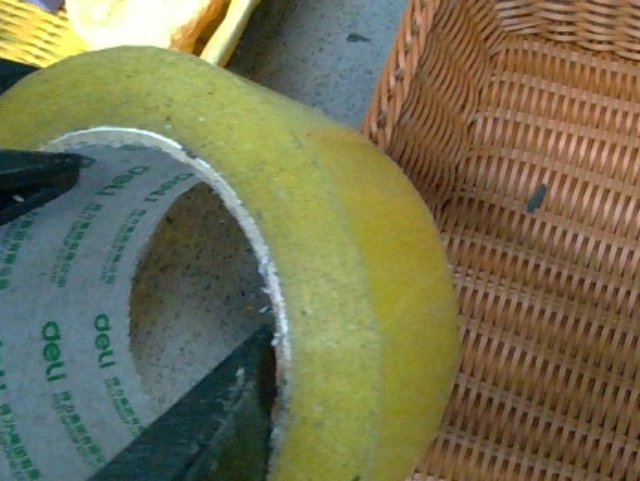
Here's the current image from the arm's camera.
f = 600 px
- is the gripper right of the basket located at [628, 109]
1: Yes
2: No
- 2
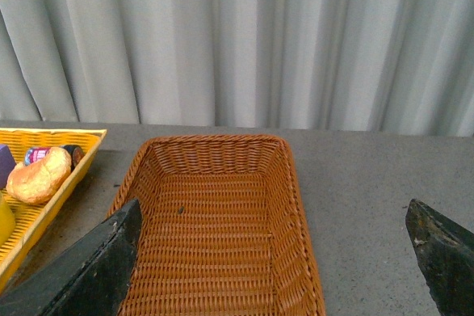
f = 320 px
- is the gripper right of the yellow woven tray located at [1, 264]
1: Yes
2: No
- 1
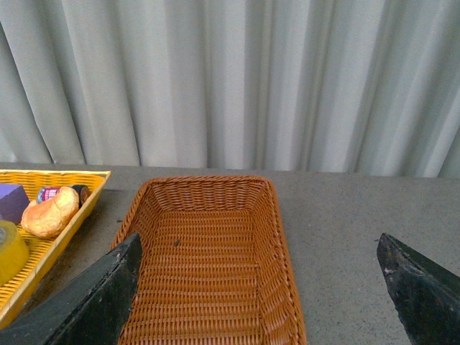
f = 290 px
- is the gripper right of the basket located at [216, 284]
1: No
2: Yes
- 2
